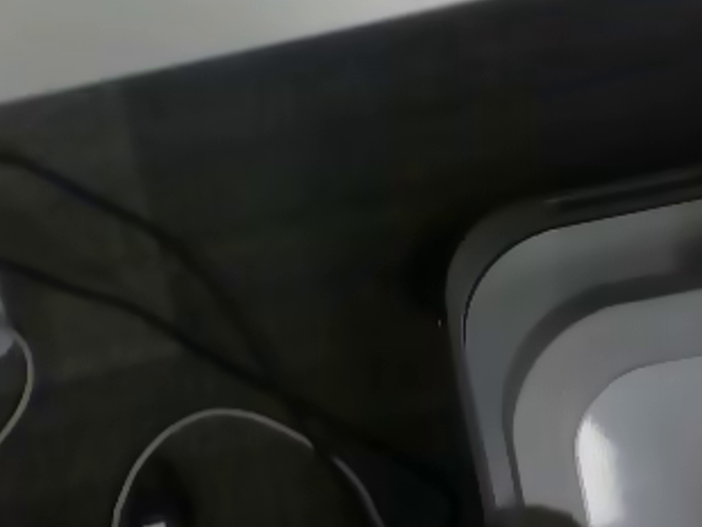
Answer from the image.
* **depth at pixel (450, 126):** 117 centimetres
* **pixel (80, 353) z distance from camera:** 126 centimetres
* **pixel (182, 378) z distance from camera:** 127 centimetres
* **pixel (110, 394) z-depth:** 127 centimetres
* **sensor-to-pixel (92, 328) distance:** 126 centimetres
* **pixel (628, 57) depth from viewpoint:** 110 centimetres
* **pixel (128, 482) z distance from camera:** 124 centimetres
